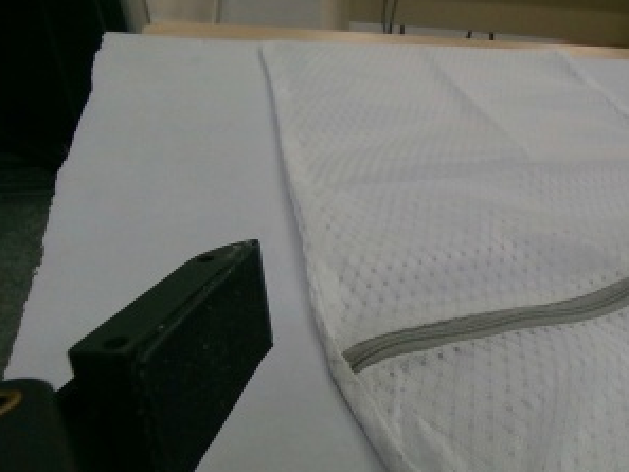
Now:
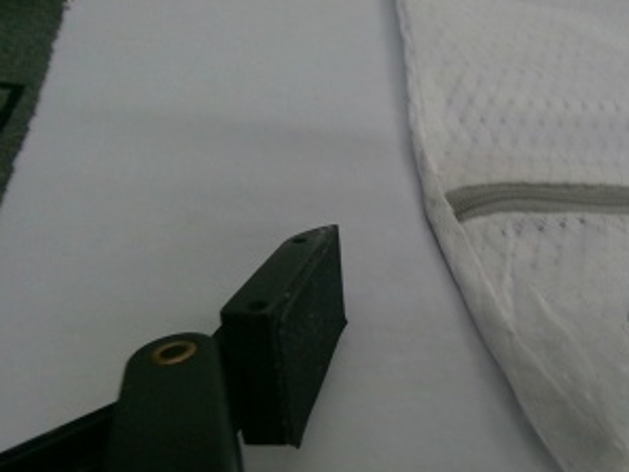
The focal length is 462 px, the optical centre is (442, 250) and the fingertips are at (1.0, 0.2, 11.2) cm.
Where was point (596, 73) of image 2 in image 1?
[457, 227]
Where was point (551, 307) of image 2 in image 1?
[432, 428]
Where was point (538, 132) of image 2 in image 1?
[415, 284]
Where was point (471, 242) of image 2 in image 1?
[365, 387]
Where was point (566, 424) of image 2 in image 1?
out of view
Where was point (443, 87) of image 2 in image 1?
[334, 268]
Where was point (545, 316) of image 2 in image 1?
[426, 436]
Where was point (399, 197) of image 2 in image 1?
[309, 365]
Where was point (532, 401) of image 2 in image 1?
out of view
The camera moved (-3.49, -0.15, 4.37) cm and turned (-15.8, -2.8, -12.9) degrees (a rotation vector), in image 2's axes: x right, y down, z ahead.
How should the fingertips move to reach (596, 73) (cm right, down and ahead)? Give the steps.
Match in image 1: (457, 227)
Lens distortion: small
With the camera's turn undone = (457, 227) rotated by (15.8, 2.8, 12.9) degrees = (501, 102)
Parallax in x = 501 - 596 = -95 px
Pixels from centre = 501 - 442 = 59 px
Depth = (focal length * move right - pixels from centre * move ahead) / parallax = (462 * (-3.49) - 59 * 4.37) / (-95) = (-1612.38 - 257.83) / (-95) = -1870.21 / (-95) = 19.7 cm
Right of the camera = (x - centre x) * depth / focal length = (596 - 442) * 19.7 / 462 = 6.6 cm
Down from the camera = (y - centre y) * depth / focal length = (73 - 250) * 19.7 / 462 = -7.5 cm
Offset = (right, down, depth) - fingertips = (6.6, -7.5, 19.7) - (1.0, 0.2, 11.2) = (5.6, -7.7, 8.5) cm
Is that point where the fingertips would close? no
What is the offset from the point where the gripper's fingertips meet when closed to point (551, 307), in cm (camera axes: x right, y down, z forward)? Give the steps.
Match in image 1: (432, 428)
Lens distortion: small
With the camera's turn undone = (432, 428) rotated by (15.8, 2.8, 12.9) degrees = (431, 290)
Parallax in x = 431 - 551 = -120 px
Pixels from centre = 431 - 442 = -11 px
Depth = (focal length * move right - pixels from centre * move ahead) / parallax = (462 * (-3.49) - (-11) * 4.37) / (-120) = (-1612.38 - (-48.07)) / (-120) = -1564.31 / (-120) = 13.0 cm
Right of the camera = (x - centre x) * depth / focal length = (551 - 442) * 13.0 / 462 = 3.1 cm
Down from the camera = (y - centre y) * depth / focal length = (307 - 250) * 13.0 / 462 = 1.6 cm
Offset = (right, down, depth) - fingertips = (3.1, 1.6, 13.0) - (1.0, 0.2, 11.2) = (2.1, 1.4, 1.8) cm
Is that point where the fingertips would close? no
